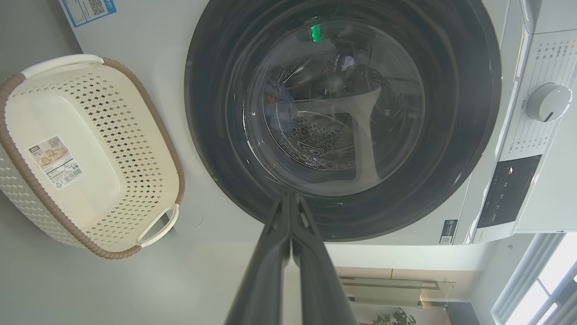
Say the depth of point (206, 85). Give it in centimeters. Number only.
32.7
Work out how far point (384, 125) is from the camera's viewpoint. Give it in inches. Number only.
14.3
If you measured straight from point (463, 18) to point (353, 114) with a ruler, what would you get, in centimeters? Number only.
17.8
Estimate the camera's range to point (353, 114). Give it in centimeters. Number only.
36.9
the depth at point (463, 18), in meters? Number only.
0.246
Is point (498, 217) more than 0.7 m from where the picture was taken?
No
